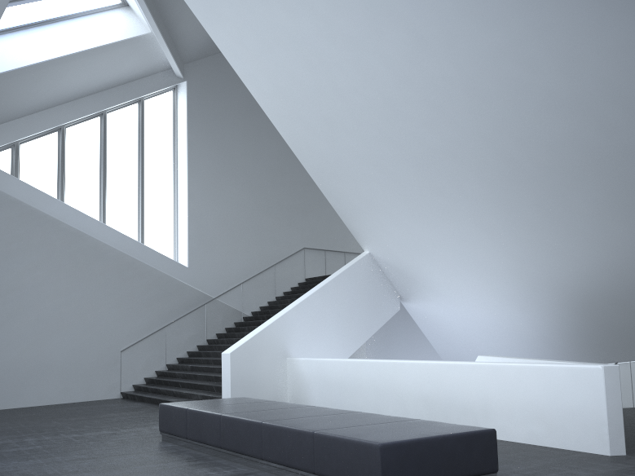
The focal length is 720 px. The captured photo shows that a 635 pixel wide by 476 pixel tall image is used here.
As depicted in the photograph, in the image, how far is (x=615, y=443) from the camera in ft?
28.9

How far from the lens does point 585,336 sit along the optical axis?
14.5 m

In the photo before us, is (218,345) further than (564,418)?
Yes

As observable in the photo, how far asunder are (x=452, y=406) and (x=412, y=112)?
480 cm

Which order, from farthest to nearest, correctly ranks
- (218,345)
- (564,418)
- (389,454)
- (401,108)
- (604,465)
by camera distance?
(218,345) > (401,108) > (564,418) > (604,465) > (389,454)

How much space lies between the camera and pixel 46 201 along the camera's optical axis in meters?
18.8

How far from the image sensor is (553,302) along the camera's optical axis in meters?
14.3

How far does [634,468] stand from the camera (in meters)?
7.96

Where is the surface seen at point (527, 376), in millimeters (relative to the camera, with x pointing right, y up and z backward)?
(2898, -1904, -9928)

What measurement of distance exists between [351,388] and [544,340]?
513cm

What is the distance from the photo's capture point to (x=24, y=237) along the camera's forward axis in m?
18.2

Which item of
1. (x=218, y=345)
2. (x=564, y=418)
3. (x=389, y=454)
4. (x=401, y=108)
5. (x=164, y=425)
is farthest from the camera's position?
(x=218, y=345)

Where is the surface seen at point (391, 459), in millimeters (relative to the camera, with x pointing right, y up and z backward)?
(679, -2025, -6589)

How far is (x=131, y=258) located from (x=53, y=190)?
9.19 ft

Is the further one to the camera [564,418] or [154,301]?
[154,301]

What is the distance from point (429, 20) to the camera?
387 inches

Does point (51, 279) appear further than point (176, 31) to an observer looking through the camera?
No

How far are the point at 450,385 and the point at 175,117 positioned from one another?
14662 millimetres

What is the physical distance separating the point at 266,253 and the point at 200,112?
5.12m

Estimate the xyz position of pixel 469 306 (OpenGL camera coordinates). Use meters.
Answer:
(3.69, -1.67, -17.47)

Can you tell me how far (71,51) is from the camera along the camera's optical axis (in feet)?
58.3

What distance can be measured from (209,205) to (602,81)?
1579cm

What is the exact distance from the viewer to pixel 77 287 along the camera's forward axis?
19.2 metres
